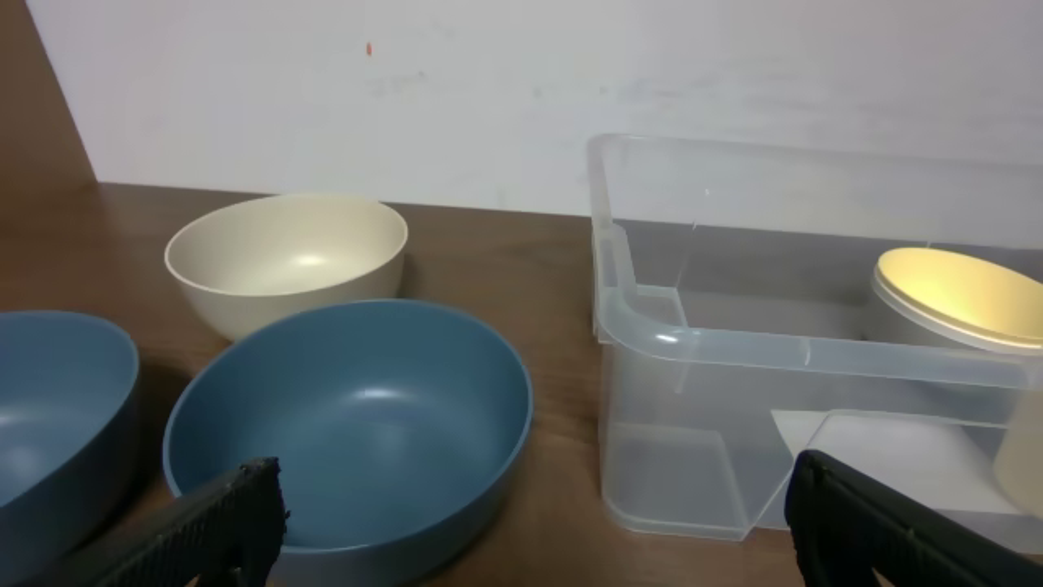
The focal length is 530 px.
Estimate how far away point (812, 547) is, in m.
0.08
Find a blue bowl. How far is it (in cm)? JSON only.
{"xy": [375, 390], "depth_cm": 33.7}
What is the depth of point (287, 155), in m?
0.58
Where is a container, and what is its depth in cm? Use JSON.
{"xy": [747, 230], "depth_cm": 41.8}
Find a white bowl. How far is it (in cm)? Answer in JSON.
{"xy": [281, 255], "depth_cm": 45.6}
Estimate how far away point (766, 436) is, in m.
0.22
